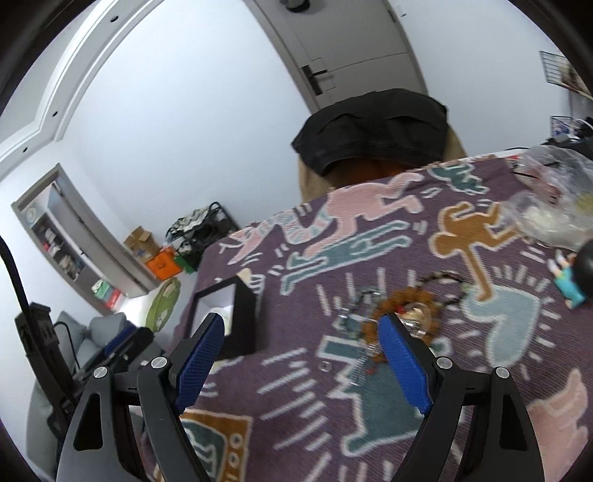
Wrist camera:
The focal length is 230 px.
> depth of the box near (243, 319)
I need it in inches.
12.7in.
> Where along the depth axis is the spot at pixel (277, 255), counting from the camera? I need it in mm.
456mm.
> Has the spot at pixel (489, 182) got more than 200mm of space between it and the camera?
Yes.
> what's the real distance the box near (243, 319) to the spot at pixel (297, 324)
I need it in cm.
8.0cm.
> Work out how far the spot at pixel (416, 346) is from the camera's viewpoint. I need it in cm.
8.2cm.
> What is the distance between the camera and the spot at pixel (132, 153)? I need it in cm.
151.9cm.
